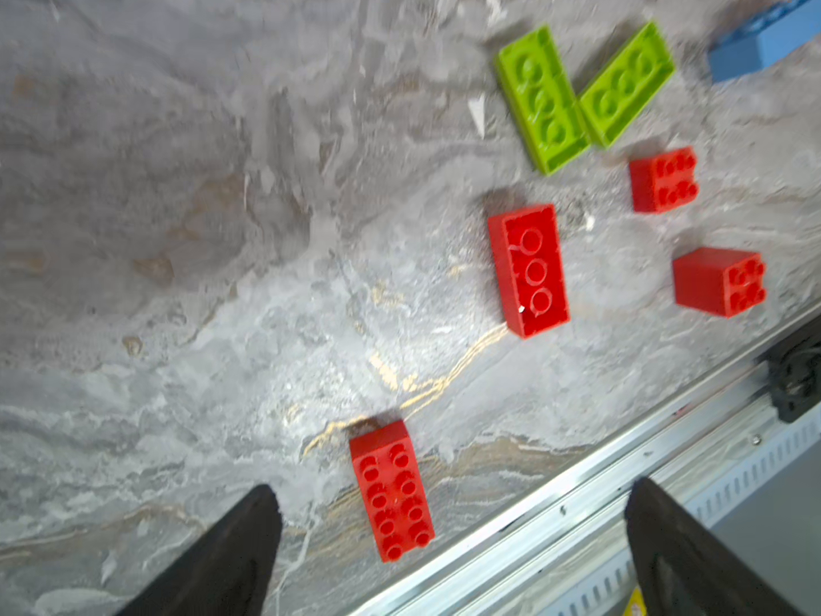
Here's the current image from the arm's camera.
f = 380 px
The side offset from the fingertips to the metal rail at pixel (597, 482) works out to 10.5 centimeters to the right.
Moving straight along its axis, the tool tip reaches the level of the long red lego at pixel (389, 488) after 7.1 centimeters.
The forward distance from the fingertips along the gripper's pointing direction to the metal rail at pixel (597, 482) is 12.3 centimeters.
The lateral offset of the long red lego at pixel (389, 488) from the gripper fingertips is 3.3 centimeters to the left.
